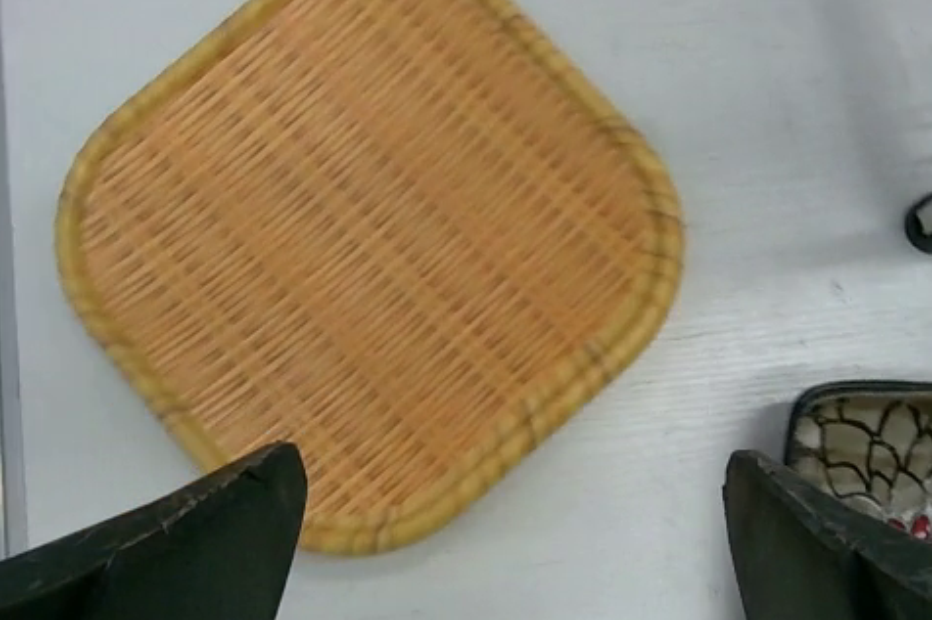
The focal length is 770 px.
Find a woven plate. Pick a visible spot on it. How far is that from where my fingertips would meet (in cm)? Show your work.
Where the fingertips would meet: pixel (509, 465), depth ≈ 14.9 cm
Woven plate: pixel (371, 235), depth ≈ 29.7 cm
Ahead = object depth - fingertip depth = 29.7 - 14.9 = 14.8 cm
Right of the fingertips ≈ -5.9 cm
Down from the fingertips ≈ -7.2 cm
Distance = √(ahead² + right² + down²) = √(14.8² + (-5.9)² + (-7.2)²) = 17.5 cm
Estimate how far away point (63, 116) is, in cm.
31.6
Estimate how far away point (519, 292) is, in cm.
28.9
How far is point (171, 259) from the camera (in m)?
0.28
